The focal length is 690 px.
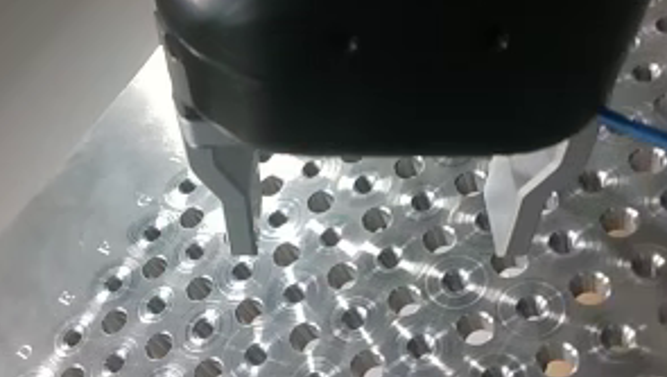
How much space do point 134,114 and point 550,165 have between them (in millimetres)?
176

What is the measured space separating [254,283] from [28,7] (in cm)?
192.2

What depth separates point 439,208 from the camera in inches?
7.56

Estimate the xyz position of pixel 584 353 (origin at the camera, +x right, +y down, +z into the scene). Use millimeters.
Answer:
(57, 37, 156)

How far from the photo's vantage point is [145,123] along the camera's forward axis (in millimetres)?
258

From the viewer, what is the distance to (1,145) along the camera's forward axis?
1.520 meters

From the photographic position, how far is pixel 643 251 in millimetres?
165

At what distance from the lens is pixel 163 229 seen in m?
0.222

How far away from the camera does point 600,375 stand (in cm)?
15.2

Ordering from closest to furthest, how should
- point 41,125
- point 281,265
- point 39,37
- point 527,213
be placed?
point 527,213, point 281,265, point 41,125, point 39,37

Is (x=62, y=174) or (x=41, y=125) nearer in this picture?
(x=62, y=174)

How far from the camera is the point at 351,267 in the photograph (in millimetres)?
191

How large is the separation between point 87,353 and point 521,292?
0.126 metres

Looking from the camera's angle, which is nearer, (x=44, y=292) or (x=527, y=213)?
(x=527, y=213)

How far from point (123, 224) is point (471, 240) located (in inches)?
4.61

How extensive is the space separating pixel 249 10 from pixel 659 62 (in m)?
0.155

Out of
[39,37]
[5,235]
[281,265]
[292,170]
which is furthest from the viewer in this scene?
[39,37]

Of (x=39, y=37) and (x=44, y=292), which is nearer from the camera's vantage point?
(x=44, y=292)

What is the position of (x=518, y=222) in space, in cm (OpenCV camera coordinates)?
(4.0, 0.7, 15.0)

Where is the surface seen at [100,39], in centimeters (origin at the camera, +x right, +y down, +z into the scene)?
(-55.2, -35.3, 164.3)

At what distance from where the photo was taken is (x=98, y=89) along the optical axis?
5.005 ft

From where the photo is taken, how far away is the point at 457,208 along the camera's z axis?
190 mm

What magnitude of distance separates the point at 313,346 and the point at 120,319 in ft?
0.211
